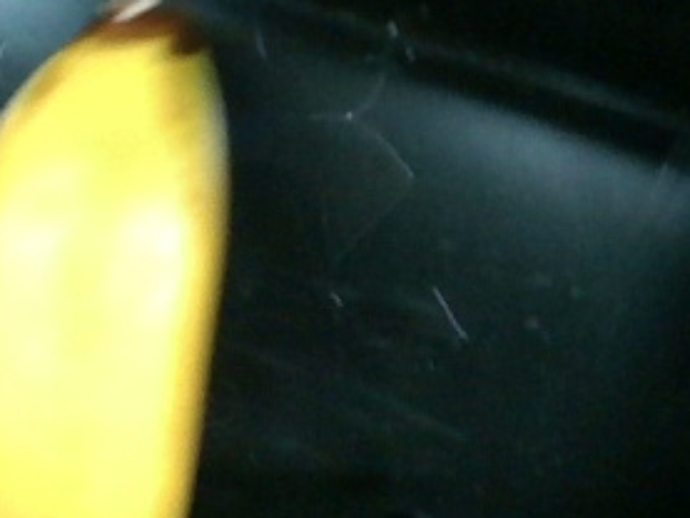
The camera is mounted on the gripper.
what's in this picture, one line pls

A blurry close-up of what looks like a banana at the left, against a dark, scratched-looking surface.

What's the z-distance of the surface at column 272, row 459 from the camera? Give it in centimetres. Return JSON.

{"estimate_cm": 16.2}

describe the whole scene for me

A long, rounded yellow object with a dark brown tip, which looks like a banana, fills the left side of the view. Behind it is a dark, slightly shiny surface with thin light scratches or fibres on it. The image is blurry and the yellow object is very bright.

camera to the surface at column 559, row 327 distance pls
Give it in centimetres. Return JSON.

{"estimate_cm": 16.2}

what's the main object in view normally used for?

It looks like a banana, which is normally eaten as food.

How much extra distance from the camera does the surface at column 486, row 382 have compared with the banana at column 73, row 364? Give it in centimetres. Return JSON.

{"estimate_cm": 3.3}

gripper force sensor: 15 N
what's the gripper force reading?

The gripper force reads 15 N.

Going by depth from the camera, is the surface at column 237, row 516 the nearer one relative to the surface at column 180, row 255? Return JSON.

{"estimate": false}

